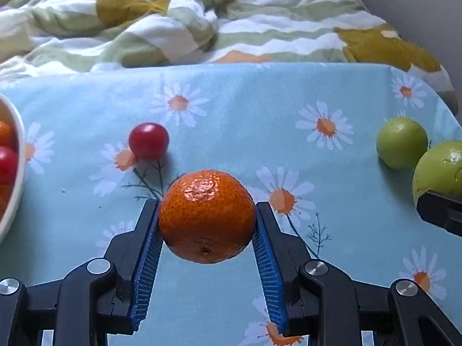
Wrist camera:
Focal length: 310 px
Moving the red cherry tomato near 148,139 which way, right or left, would make it more off-centre in the picture?
A. right
B. left
B
A robot must reject the incorrect claim about distance to the camera. Which does it reject: the red cherry tomato near 148,139 is nearer or the mandarin near 206,218 is nearer?
A. the mandarin is nearer
B. the red cherry tomato is nearer
B
If a depth image from this camera shows near things brighter, would the mandarin near 206,218 appear brighter than the red cherry tomato near 148,139?
A. yes
B. no
A
